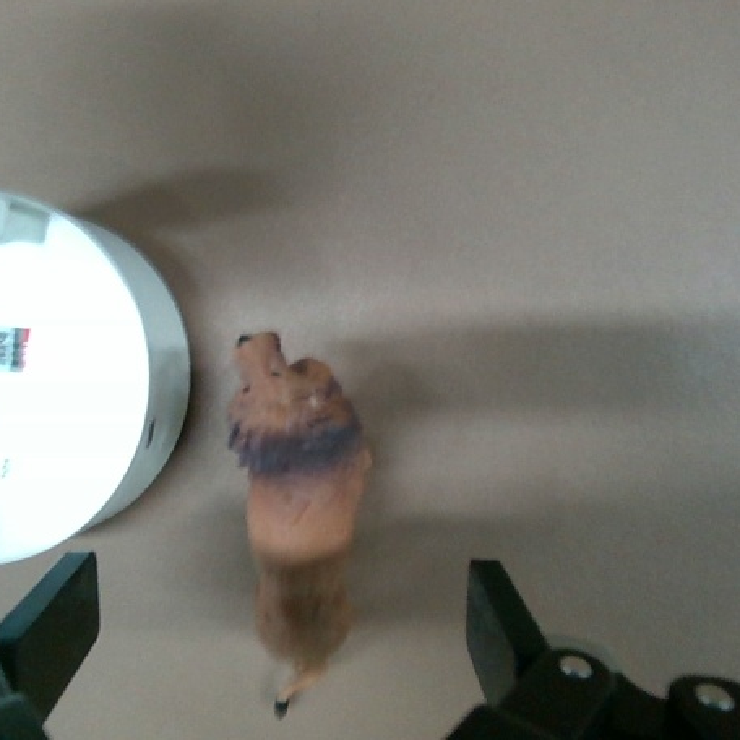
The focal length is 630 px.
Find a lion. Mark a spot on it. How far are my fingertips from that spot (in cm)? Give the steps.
Where the fingertips would meet: at (283, 595), depth ≈ 16.4 cm
Lion: at (297, 438), depth ≈ 14.2 cm
Forward = object depth − fingertip depth = 14.2 − 16.4 = -2.2 cm
Right of the fingertips ≈ 0.5 cm
Down from the fingertips ≈ -4.4 cm
Total distance = √(forward² + right² + down²) = √((-2.2)² + 0.5² + (-4.4)²) = 4.9 cm
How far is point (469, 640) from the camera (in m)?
0.147
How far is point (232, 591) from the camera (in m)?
0.220
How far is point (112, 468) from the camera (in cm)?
19.0
